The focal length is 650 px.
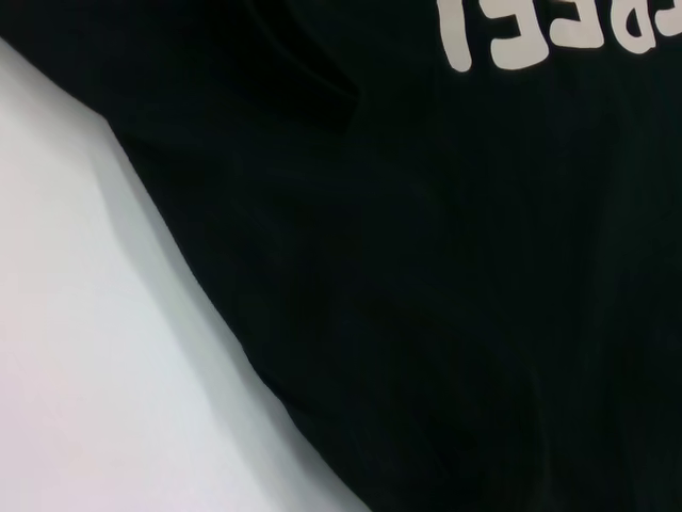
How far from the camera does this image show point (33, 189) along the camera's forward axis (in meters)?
0.177

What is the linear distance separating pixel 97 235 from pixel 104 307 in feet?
0.068

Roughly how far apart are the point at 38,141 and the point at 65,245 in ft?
0.099

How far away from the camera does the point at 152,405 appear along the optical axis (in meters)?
0.179

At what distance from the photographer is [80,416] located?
0.558ft

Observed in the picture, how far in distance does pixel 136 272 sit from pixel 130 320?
1.4 cm

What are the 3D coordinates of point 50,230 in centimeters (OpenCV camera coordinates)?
(-7.7, -0.8, 17.7)

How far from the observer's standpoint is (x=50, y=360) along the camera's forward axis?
0.170 meters

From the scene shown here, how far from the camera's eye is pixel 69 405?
0.556 feet

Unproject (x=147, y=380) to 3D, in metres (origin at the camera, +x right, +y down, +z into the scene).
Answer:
(-0.051, 0.033, 0.180)

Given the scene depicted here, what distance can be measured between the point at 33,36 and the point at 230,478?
138mm

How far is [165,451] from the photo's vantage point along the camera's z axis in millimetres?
178

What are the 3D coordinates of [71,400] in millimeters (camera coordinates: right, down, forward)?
(-68, 36, 170)

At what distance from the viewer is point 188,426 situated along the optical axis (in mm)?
183

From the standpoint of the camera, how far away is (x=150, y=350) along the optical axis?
0.599 feet

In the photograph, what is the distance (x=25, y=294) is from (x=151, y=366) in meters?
0.038

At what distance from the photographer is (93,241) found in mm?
182
